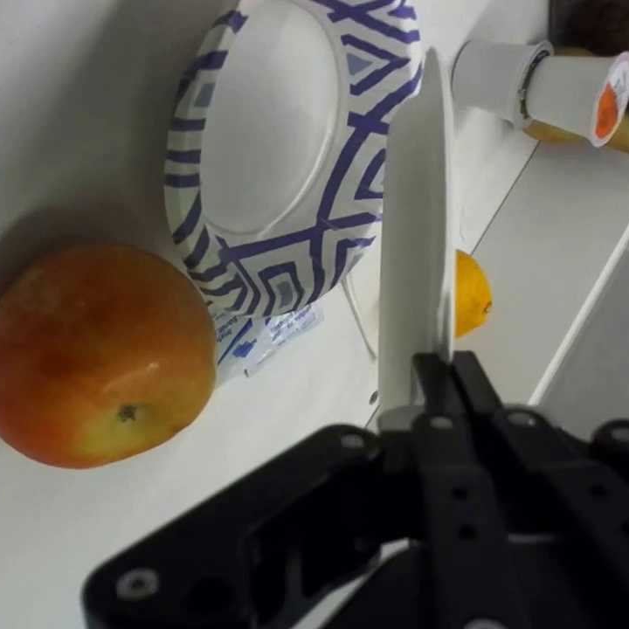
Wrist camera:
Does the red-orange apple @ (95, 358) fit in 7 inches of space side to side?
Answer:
Yes
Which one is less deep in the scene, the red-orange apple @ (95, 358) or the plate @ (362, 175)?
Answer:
The red-orange apple
